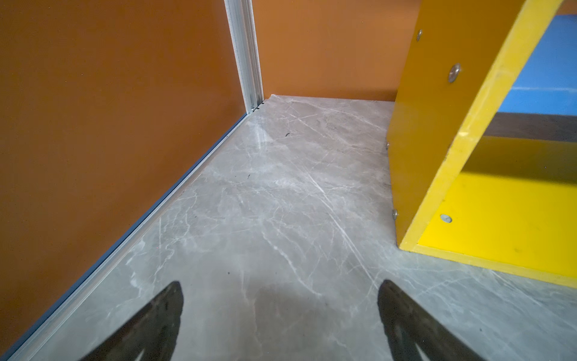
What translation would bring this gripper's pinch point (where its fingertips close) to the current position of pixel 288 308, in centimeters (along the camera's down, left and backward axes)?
(5.2, -0.7, -7.5)

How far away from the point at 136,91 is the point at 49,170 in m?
0.123

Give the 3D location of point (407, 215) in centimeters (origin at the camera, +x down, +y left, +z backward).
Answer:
(3.2, -11.3, -18.1)

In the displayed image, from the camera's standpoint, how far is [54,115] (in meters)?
0.187

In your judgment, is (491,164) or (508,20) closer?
(508,20)

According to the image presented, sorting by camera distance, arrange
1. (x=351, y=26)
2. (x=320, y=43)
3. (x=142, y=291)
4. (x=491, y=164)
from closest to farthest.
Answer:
1. (x=142, y=291)
2. (x=491, y=164)
3. (x=351, y=26)
4. (x=320, y=43)

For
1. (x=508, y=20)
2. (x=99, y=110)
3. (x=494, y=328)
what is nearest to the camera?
(x=508, y=20)

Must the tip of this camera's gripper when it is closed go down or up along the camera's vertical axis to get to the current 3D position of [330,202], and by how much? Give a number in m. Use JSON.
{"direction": "up", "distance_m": 0.023}

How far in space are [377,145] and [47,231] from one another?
16.00 inches

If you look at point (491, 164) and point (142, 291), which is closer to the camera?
point (142, 291)

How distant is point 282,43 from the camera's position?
45.0cm

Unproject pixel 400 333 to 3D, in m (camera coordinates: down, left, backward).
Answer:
(0.060, -0.049, -0.083)

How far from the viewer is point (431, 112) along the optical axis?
0.158 metres

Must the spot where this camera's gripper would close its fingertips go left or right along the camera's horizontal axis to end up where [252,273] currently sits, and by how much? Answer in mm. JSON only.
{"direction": "left", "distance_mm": 27}

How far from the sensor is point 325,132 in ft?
1.185

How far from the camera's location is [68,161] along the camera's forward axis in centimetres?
20.0

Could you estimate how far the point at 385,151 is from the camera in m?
0.307

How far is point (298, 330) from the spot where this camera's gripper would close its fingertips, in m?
0.089

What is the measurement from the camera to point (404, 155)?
218mm

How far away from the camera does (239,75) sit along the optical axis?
46.5 centimetres

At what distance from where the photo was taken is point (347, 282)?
179mm

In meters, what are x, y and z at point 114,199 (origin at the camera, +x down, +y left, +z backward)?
(0.025, 0.201, -0.244)

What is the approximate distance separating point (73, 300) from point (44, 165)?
12.1 cm

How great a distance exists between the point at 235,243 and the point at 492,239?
0.798 ft

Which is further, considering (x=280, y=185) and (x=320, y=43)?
(x=320, y=43)

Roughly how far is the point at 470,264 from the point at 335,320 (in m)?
0.130

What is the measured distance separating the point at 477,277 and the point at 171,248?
29.0cm
